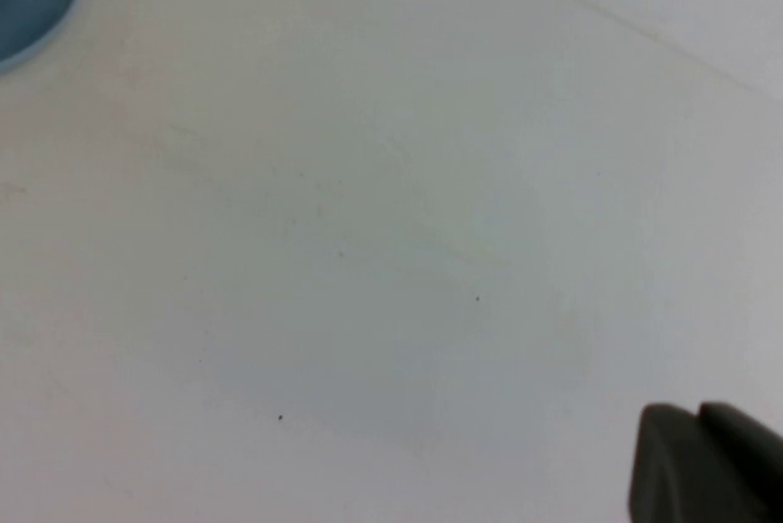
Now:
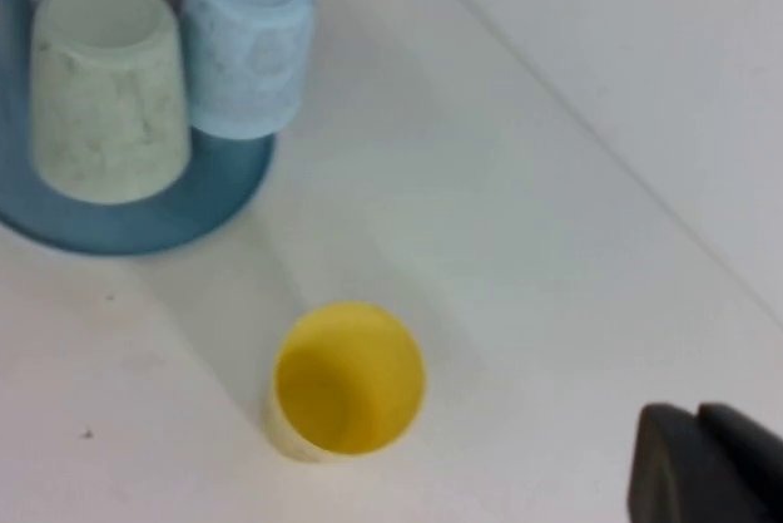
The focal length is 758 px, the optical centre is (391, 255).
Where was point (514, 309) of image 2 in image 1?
[409, 78]
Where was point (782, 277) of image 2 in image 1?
out of view
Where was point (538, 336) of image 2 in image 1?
[444, 98]
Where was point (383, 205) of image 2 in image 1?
[231, 5]
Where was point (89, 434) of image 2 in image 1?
out of view
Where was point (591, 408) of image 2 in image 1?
[523, 150]
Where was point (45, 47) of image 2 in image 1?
out of view
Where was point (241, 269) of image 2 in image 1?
[84, 87]
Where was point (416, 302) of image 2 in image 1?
[303, 88]
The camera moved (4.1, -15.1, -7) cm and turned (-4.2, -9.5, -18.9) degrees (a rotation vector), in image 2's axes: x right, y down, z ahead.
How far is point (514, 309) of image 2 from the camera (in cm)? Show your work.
In image 1: (409, 78)
Lens distortion: small
Without the rotation = (409, 78) rotated by (4.2, 9.5, 18.9) degrees = (605, 51)
Disparity in y = 51 − 309 = -258 px
Pixels from centre = 51 − 255 = -204 px
Depth = (focal length × move down − pixels from centre × move ahead) ÷ disparity = (758 × (-15.1) − (-204) × (-7)) ÷ (-258) = (-11445.8 − 1428) ÷ (-258) = -12873.8 ÷ (-258) = 49.9 cm
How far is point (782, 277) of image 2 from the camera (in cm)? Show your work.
In image 1: out of view, so can't triangulate
Depth ≈ 54.9 cm
